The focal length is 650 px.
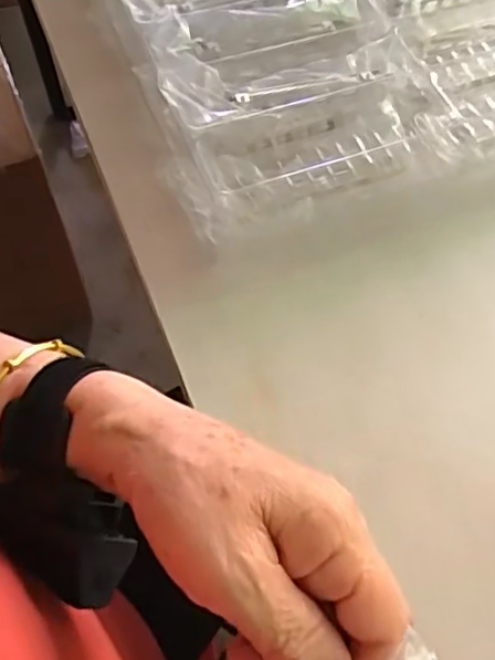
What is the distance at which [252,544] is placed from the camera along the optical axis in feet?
0.80

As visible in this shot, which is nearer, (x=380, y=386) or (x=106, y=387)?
(x=106, y=387)

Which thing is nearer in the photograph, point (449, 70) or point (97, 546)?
point (97, 546)

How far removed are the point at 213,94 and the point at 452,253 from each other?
0.20 m

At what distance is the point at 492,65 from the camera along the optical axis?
0.45 m

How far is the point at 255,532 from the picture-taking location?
0.808 feet

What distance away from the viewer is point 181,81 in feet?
1.29

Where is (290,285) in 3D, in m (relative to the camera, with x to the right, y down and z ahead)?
(0.031, -0.033, 0.470)

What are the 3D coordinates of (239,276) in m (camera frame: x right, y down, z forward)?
(-0.006, -0.040, 0.477)

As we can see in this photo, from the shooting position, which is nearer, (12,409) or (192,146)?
(12,409)

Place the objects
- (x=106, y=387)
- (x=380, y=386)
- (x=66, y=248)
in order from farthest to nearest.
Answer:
1. (x=66, y=248)
2. (x=380, y=386)
3. (x=106, y=387)

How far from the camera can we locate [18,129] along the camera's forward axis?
0.83 m

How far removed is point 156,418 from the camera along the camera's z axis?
0.27 m

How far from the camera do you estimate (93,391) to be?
28.7cm

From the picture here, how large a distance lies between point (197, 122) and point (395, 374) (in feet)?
0.69

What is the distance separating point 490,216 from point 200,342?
233 millimetres

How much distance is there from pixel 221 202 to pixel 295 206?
0.06 metres

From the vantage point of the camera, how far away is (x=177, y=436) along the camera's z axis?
26.5 centimetres

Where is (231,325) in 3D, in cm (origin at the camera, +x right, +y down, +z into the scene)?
(-1.1, -0.5, 48.0)

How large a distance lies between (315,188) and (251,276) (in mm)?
85

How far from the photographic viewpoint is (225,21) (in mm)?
426

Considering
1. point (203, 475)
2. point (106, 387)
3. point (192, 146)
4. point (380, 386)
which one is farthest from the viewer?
point (380, 386)
